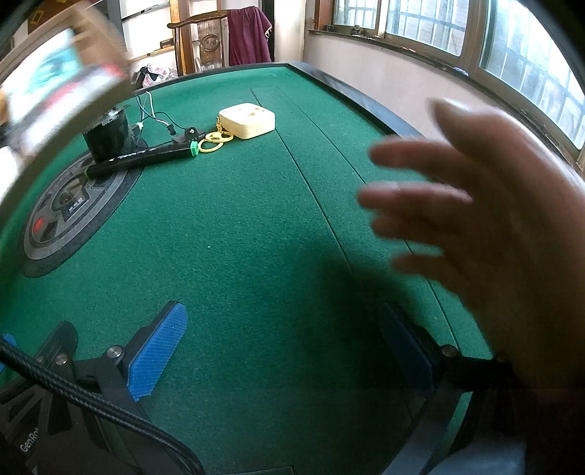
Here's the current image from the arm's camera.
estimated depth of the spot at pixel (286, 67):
0.442 meters
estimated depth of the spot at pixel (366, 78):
1.056 meters
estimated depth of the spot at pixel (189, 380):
0.085 meters
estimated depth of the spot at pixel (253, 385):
0.086 meters
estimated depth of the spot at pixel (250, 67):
0.431 meters
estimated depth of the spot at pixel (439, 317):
0.102 meters
